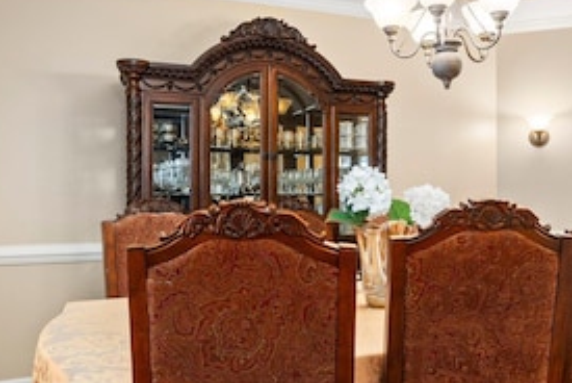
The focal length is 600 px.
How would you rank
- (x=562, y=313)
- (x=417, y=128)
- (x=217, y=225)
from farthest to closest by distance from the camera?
1. (x=417, y=128)
2. (x=562, y=313)
3. (x=217, y=225)

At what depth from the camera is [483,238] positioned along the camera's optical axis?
1381 millimetres

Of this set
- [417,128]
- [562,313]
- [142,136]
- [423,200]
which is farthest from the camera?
[417,128]

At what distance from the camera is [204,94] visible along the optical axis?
355cm

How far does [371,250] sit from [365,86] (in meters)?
1.92

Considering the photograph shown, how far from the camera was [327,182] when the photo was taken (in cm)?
380

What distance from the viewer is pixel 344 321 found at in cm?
126

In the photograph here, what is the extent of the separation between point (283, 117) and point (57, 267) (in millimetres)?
1620

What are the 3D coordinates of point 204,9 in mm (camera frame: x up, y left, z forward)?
(1162, 511, 4020)

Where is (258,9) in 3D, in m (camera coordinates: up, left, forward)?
(1.20, 0.17, 4.14)

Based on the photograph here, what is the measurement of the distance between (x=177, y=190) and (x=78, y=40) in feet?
3.56

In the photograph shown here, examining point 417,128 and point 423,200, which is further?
point 417,128

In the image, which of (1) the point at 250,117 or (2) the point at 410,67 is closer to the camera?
(1) the point at 250,117

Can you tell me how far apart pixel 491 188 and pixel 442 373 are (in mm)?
3507

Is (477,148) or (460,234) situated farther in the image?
(477,148)

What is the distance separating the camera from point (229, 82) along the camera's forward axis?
3.58 meters

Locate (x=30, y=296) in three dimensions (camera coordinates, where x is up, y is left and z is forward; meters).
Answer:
(-0.62, 1.48, 3.58)

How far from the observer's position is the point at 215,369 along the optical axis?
4.07ft

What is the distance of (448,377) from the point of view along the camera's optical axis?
1.42m

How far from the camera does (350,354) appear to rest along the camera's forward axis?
1.26 meters

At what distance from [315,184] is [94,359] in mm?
2443

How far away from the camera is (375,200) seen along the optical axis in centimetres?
201

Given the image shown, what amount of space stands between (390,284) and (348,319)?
0.16 metres
